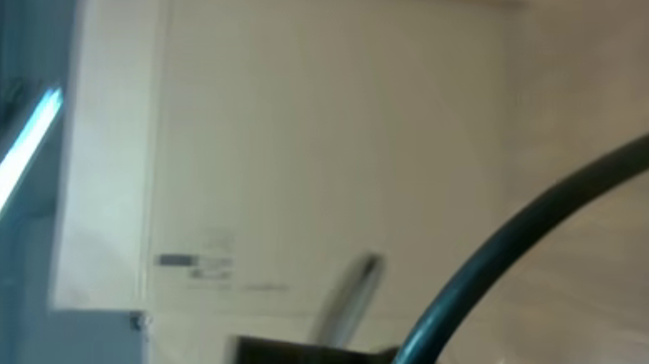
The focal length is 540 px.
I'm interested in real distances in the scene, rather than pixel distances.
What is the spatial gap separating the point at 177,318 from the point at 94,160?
32.3cm

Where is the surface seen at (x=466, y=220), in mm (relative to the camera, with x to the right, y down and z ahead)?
(284, 76, 1050)

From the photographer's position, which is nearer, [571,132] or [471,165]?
[571,132]

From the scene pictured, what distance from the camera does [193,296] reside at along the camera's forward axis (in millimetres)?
1016

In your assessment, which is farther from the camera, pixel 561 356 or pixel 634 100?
pixel 561 356

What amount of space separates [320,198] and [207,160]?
0.220 meters

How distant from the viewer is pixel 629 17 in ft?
2.265

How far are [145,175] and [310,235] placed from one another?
0.318 m

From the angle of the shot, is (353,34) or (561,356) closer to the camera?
(561,356)

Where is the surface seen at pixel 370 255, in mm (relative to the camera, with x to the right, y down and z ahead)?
(90, 141, 1035)

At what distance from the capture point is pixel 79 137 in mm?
1041

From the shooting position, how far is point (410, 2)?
1.087 m

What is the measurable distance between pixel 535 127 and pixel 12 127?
3.786 m

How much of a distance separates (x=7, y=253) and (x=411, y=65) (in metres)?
3.701

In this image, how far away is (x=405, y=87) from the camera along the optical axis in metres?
1.071

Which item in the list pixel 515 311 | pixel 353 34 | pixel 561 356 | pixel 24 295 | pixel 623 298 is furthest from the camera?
pixel 24 295

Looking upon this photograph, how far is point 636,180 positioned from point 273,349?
0.574 m

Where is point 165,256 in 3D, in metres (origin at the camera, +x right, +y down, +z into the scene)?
(-0.286, 0.138, 1.022)

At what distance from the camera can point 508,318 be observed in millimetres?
1026

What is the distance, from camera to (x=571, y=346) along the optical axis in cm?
77.2

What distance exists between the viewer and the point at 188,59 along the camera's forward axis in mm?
1064

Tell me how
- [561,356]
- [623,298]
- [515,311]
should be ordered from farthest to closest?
[515,311], [561,356], [623,298]

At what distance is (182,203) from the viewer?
3.389ft
